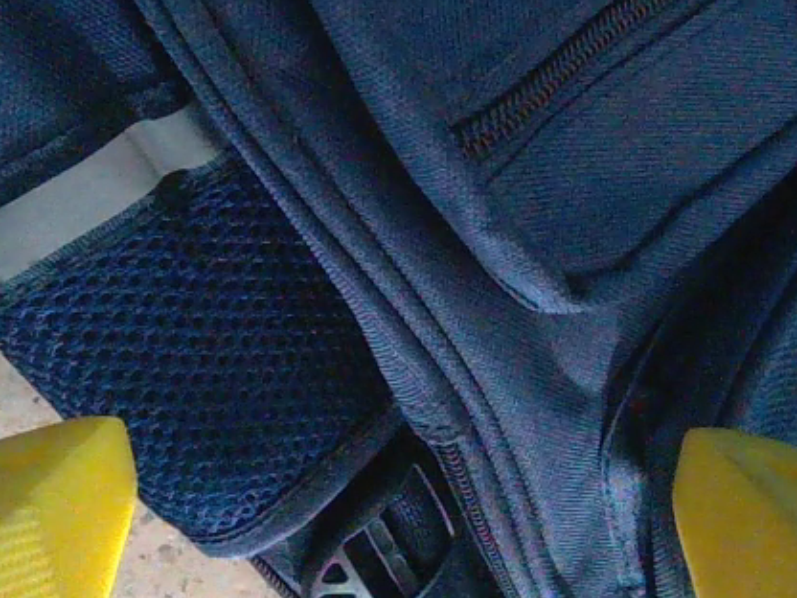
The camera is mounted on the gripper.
Suppose the grey strip was the goal and the gripper had been traveling to the right as the camera sees it. Has it stopped short or overshot?
overshot
In a horizontally flipped copy of this photo, which side of the grey strip would the black buckle be on: left or right?
left
